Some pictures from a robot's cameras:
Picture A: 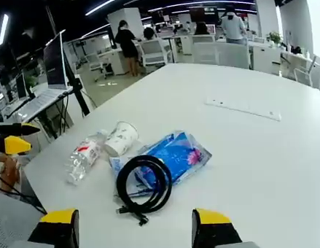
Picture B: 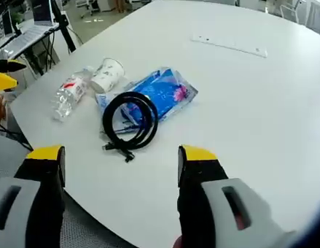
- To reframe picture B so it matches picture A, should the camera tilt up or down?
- Up
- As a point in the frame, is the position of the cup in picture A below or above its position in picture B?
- Below
